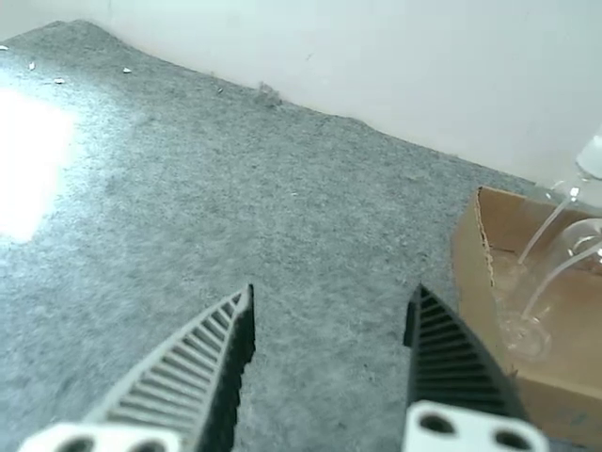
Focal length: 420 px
From the viewpoint of this photo, the spot at x=193, y=266 is 0.287 m away.
Of the spot at x=200, y=109 and the spot at x=71, y=387, the one nearer the lens is the spot at x=71, y=387.
A string stretched from the spot at x=193, y=266 to the spot at x=71, y=387 would measure 0.099 m.
The spot at x=77, y=230 appears at a camera distance of 0.295 m.
Along the camera's viewing axis, the spot at x=456, y=386 is 0.088 m out.
As far as I can tell, the spot at x=481, y=380 is 0.088 m from the camera.
The spot at x=387, y=70 lies at roughly 0.420 m from the camera.
